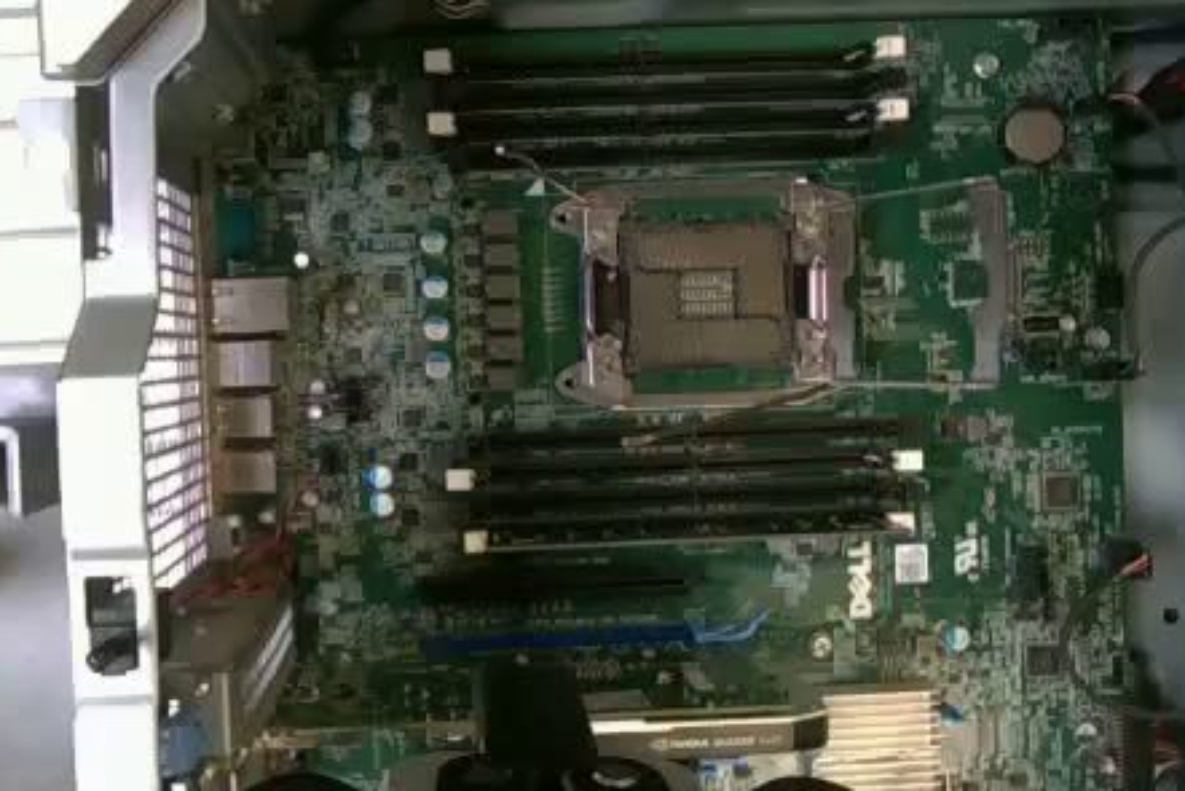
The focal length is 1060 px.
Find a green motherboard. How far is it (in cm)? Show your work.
Position in the image: (934, 387)
Edges: (276, 471), (1118, 449)
Span in the image = sqrt((1118 - 276)**2 + (471 - 449)**2) = 842 px
Actual span ~ 29.0 cm
Depth = focal length * actual span / span in the image = 1060 * 29.0 / 842 = 36.5 cm
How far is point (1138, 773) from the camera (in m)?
0.36
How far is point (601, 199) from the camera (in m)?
0.36
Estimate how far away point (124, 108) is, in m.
0.22
